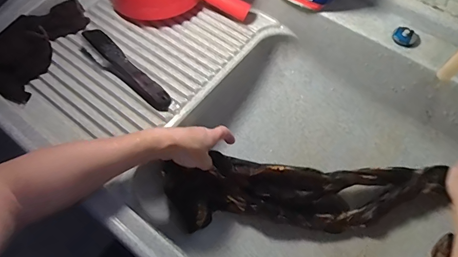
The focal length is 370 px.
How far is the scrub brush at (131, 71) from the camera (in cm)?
63.1
